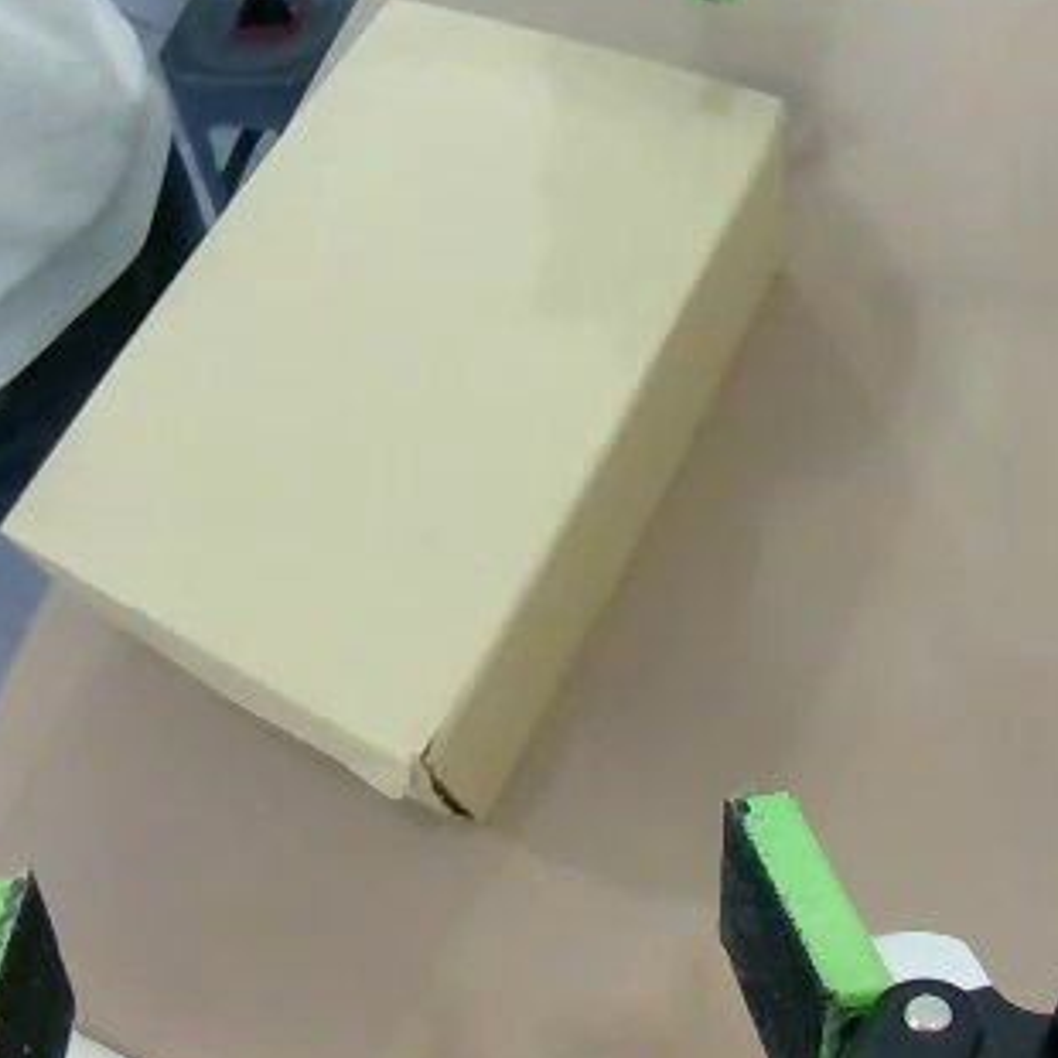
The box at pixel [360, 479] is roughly 0.23 m across.
